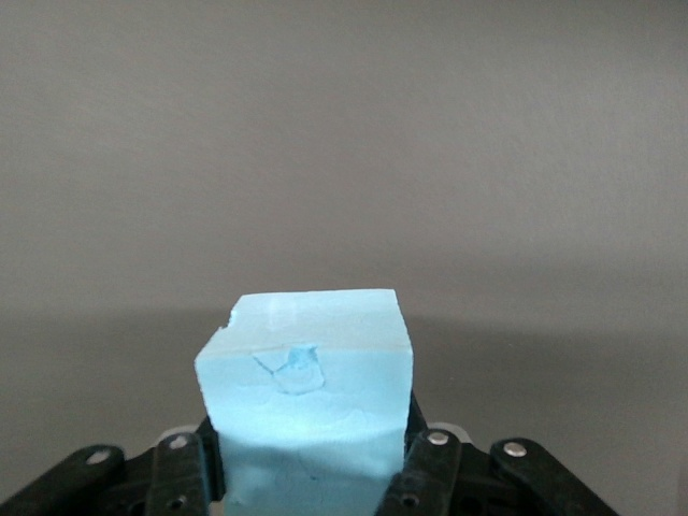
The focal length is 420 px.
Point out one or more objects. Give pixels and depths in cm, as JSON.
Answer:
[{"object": "light blue block", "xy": [307, 399], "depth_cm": 11.7}]

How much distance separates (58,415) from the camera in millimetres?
315

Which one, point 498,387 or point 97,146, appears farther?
point 498,387

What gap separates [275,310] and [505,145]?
0.251m

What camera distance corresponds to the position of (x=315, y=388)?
0.382 feet

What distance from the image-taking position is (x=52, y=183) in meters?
0.299

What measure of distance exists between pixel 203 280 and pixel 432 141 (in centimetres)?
20.2

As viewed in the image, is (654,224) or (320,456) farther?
(654,224)

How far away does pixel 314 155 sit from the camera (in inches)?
12.19

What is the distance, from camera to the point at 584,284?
335 mm

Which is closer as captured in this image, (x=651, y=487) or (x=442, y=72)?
(x=442, y=72)

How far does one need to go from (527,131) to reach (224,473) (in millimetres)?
310

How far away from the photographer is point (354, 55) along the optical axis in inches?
12.01

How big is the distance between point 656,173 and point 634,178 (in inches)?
0.72

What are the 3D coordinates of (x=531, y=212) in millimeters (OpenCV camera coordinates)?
(145, -40, 326)

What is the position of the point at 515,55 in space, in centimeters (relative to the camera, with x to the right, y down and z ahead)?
(12.8, -15.8, 31.4)

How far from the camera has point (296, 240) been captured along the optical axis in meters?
0.314

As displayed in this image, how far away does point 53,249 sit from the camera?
0.304 meters
